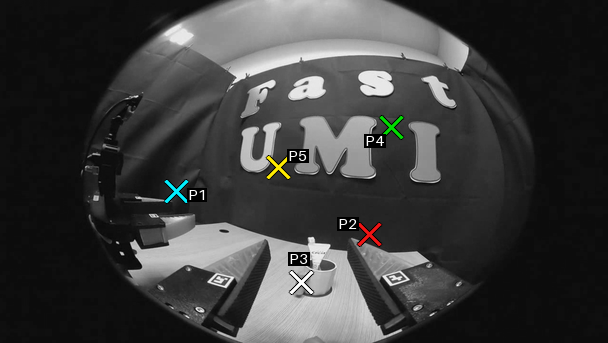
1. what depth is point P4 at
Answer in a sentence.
It's roughly 54.7 cm from the lens.
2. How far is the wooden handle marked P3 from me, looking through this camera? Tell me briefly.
Roughly 22.1 cm from the viewpoint.
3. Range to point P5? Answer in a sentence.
The camera is 73.5 cm from point P5.
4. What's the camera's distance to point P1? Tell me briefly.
77.6 cm from the camera.
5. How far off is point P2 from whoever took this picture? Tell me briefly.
53.1 cm, roughly.
